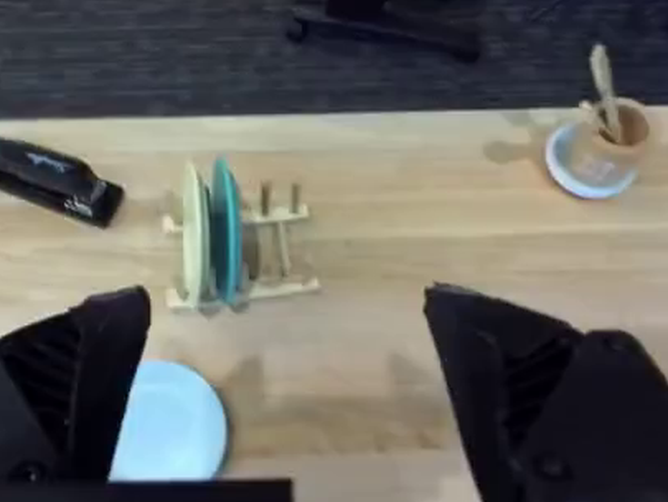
- What is the distance between the camera and the black stapler located at x=18, y=170? Give it in millimetres. Roughly is fine.
= 472
- whats closer to the camera point x=573, y=241 or the cream-yellow plate located at x=192, y=230
= cream-yellow plate located at x=192, y=230
- what depth is point x=461, y=195 at
Give it in millimetres. Roughly is fine.
= 570
- If I'm looking through this camera, how far away is point x=190, y=355? Give it in millimetres. Roughly is fine.
= 486
- Tell me the distance from the viewpoint to point x=398, y=58. Give it in millimetres. Roughly is fine.
= 1692
- Estimate depth: point x=205, y=106. Give it in millimetres. Roughly is fine.
= 1567
- The cream-yellow plate located at x=192, y=230 to the black stapler located at x=18, y=170, how far? Give it in millimetres. Roughly is fine.
= 161
- From this vantage point, how far off is point x=274, y=350? Give it in millimetres. Roughly is fine.
= 496
